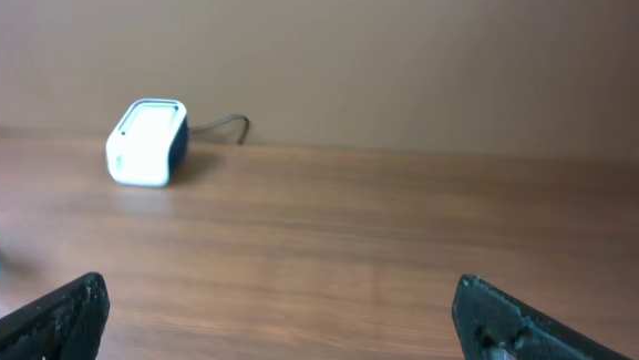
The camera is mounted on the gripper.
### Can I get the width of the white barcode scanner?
112 millimeters

